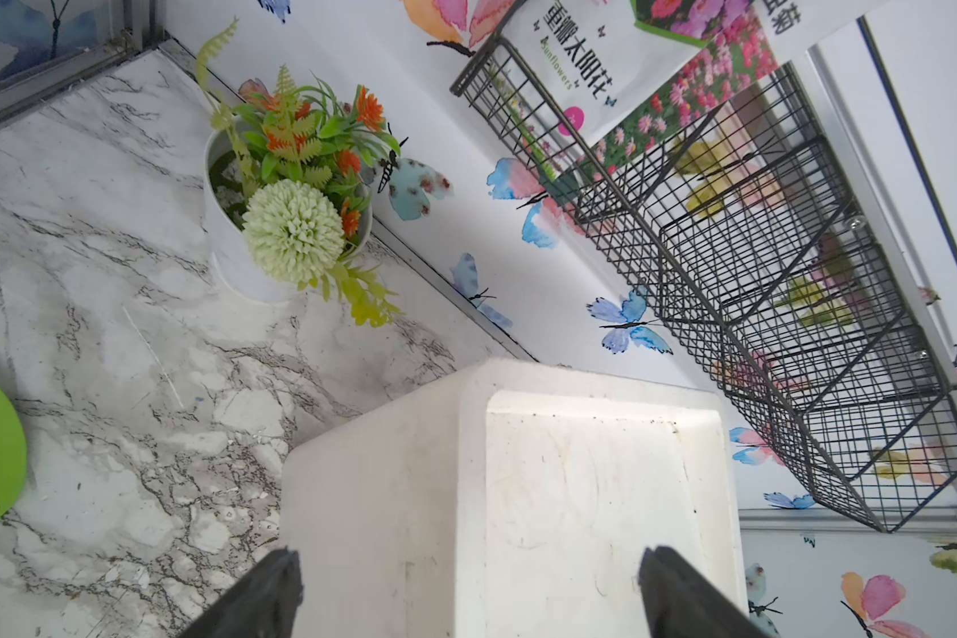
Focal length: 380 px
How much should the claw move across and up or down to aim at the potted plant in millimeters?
left: 121 mm, up: 83 mm
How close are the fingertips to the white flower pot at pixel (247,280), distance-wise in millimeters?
around 330 mm
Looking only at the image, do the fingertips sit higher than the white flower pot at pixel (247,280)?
no
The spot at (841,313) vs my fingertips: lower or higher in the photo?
higher
